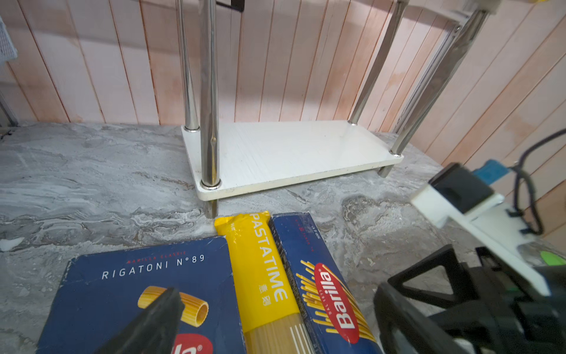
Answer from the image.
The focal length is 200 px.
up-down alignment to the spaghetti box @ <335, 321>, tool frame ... Down by 136 millimeters.
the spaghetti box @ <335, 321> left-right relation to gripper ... Right.
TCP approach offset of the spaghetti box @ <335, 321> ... 68 millimeters.
